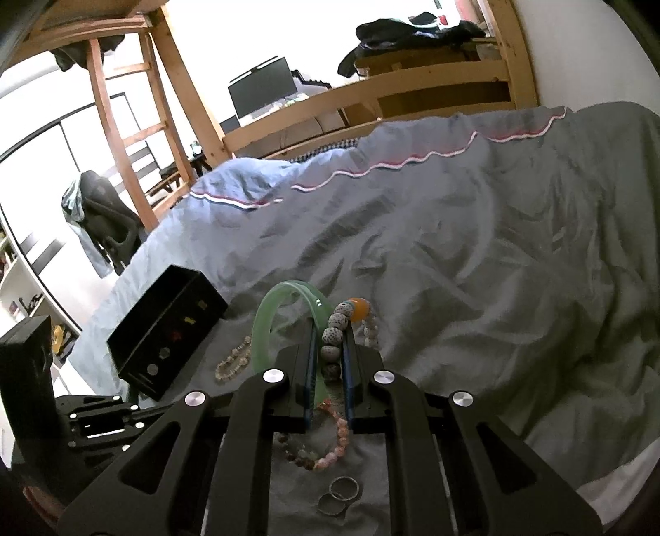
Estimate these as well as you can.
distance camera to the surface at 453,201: 26 cm.
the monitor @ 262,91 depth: 152 cm.
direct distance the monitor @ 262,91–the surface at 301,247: 182 cm.
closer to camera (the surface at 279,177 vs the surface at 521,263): The surface at 521,263.
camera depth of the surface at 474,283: 18 cm.
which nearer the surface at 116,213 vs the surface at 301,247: The surface at 301,247.
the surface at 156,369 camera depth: 24 cm.
